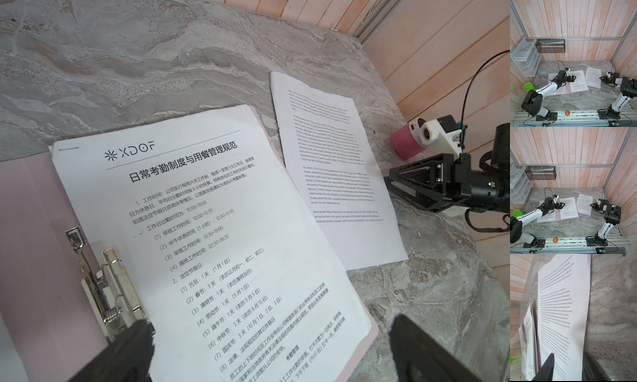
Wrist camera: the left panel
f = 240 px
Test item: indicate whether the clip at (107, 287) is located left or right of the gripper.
left

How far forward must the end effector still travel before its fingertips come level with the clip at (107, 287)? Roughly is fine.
75 millimeters

